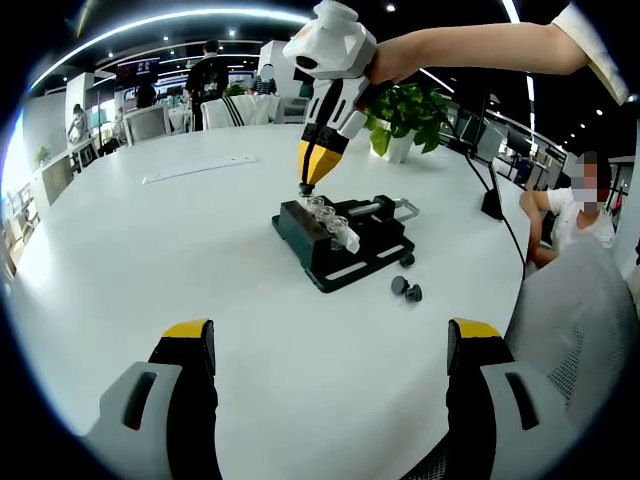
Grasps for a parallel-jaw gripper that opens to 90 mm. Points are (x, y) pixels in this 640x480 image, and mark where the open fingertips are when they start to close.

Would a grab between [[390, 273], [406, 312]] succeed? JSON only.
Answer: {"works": true}

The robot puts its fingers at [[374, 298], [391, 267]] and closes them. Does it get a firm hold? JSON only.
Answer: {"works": false, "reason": "misses"}

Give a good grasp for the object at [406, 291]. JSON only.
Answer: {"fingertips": [[393, 304], [409, 279]]}

